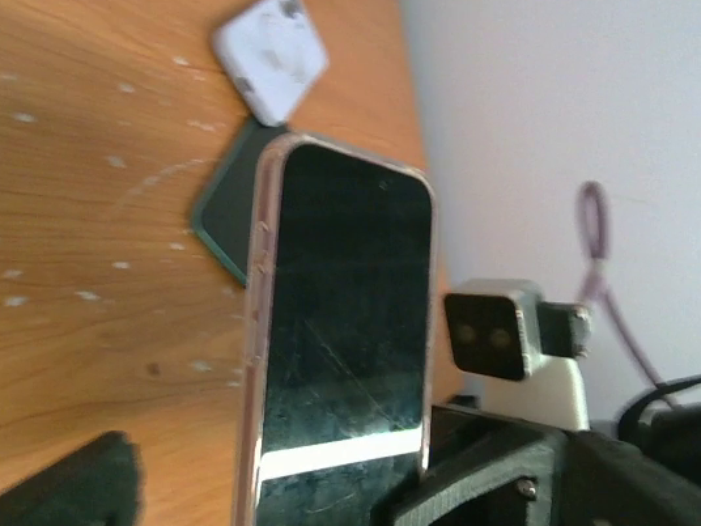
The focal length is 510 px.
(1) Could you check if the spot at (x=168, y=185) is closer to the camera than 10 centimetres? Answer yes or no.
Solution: No.
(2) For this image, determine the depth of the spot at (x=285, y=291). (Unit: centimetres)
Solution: Roughly 15.1 centimetres.
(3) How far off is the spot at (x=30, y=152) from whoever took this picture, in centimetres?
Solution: Roughly 22.8 centimetres.
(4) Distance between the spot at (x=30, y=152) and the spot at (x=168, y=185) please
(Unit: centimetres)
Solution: Roughly 8.1 centimetres.
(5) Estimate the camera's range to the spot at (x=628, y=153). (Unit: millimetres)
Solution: Roughly 682 millimetres.
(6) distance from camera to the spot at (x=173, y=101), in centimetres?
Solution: Roughly 31.5 centimetres.
